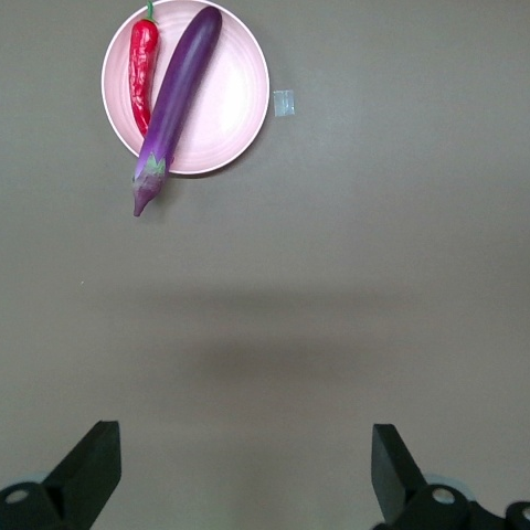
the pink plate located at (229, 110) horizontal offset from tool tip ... Left by 4.7 cm
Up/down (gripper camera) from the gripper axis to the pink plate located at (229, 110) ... Up
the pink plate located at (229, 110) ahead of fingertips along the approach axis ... 38.2 cm
